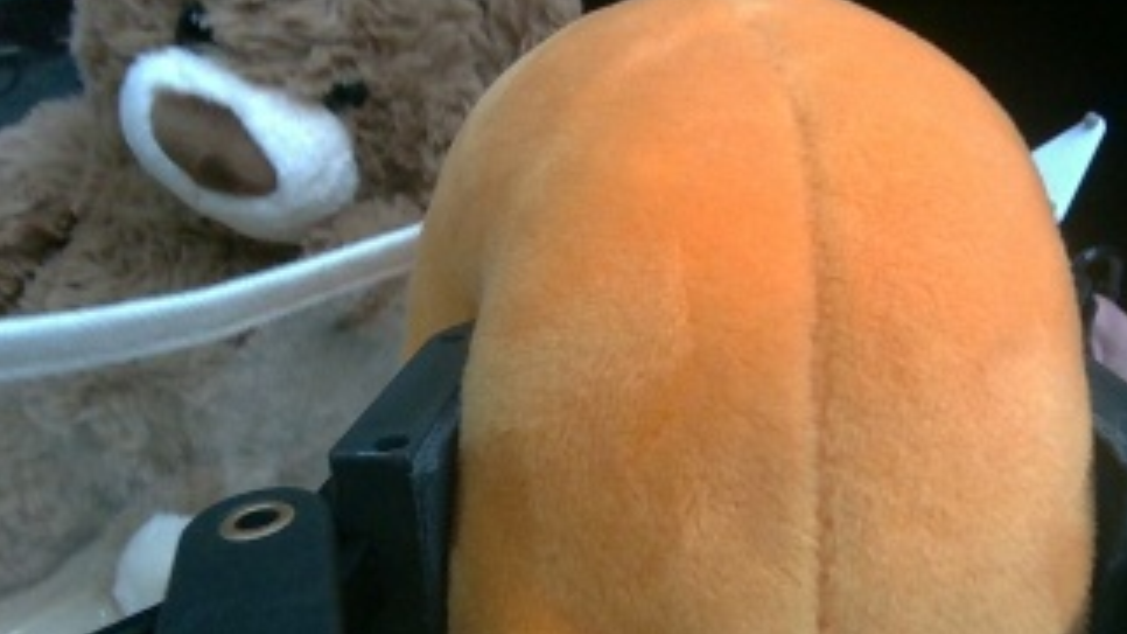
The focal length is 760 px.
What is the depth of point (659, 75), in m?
0.075
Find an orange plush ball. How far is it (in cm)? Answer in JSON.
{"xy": [754, 383], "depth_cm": 6.3}
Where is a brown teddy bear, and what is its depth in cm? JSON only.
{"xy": [264, 85], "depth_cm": 19.2}
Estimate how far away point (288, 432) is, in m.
0.257
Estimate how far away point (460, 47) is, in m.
0.209
